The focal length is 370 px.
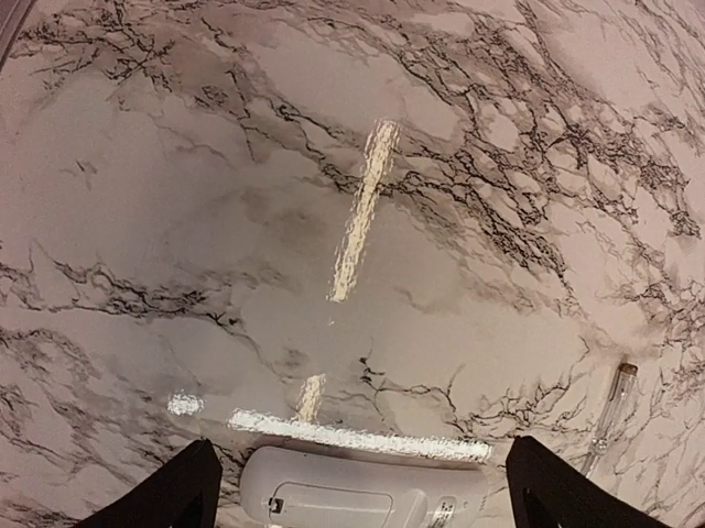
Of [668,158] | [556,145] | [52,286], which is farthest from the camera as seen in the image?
[668,158]

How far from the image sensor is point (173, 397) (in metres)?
0.161

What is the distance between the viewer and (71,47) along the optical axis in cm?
13.3

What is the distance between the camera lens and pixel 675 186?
0.235 metres

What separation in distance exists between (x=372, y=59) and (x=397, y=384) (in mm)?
169

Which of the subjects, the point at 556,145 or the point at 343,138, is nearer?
the point at 343,138

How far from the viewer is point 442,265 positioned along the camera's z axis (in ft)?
0.613

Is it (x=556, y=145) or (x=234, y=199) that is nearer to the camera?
(x=234, y=199)

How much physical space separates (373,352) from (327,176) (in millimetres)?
88

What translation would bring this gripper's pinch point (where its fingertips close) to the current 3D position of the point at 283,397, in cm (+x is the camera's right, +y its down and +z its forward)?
(-3.8, 0.9, 8.0)

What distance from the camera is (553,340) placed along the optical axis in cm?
20.8

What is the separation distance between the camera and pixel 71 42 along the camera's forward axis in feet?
0.435

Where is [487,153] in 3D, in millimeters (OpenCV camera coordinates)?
(70, -65, 189)

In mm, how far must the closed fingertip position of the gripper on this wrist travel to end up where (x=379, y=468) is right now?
102

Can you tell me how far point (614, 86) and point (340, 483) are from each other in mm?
321

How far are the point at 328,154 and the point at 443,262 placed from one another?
78 millimetres

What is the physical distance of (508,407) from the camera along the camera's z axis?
0.204m

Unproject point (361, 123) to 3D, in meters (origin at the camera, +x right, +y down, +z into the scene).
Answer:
(0.001, -0.072, 0.172)

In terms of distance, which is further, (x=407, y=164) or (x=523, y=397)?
(x=523, y=397)

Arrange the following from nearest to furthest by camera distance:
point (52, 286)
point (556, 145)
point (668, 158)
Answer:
point (52, 286) < point (556, 145) < point (668, 158)

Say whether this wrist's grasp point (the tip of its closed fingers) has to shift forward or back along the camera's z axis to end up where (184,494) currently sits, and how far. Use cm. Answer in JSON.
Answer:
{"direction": "back", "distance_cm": 2.0}

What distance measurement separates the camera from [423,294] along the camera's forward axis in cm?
18.5

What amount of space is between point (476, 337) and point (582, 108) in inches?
6.71

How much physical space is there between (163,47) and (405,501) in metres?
0.266

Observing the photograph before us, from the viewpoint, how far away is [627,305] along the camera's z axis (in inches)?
8.83

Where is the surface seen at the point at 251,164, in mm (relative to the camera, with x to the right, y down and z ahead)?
(-50, -50, 162)

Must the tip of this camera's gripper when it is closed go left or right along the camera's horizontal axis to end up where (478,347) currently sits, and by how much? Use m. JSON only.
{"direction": "right", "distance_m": 0.065}
